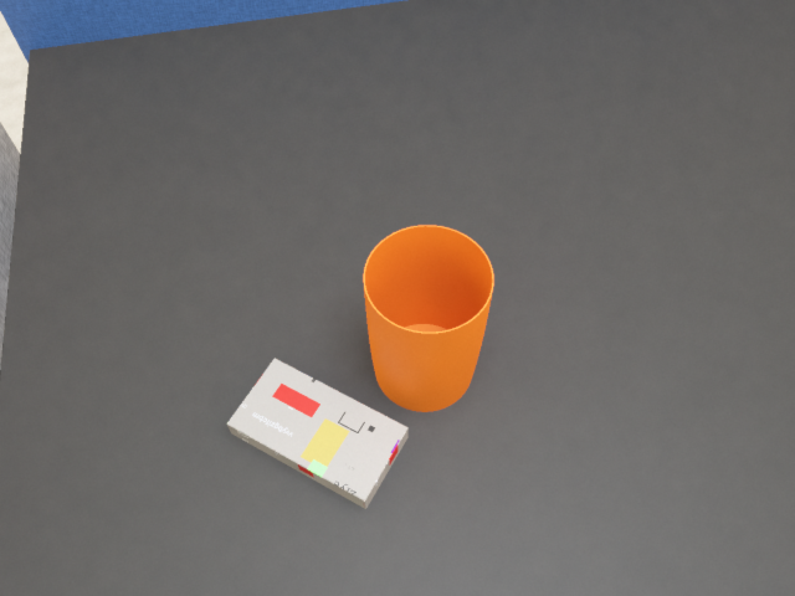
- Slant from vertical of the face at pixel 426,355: 0 degrees
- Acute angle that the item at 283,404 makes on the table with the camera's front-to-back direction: 60 degrees
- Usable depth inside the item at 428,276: 15.8cm
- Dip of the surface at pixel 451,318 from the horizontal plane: 87 degrees
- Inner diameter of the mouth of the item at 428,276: 10.4cm
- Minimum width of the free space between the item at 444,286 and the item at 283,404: 2.3cm
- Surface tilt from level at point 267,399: 0 degrees
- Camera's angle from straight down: 32 degrees
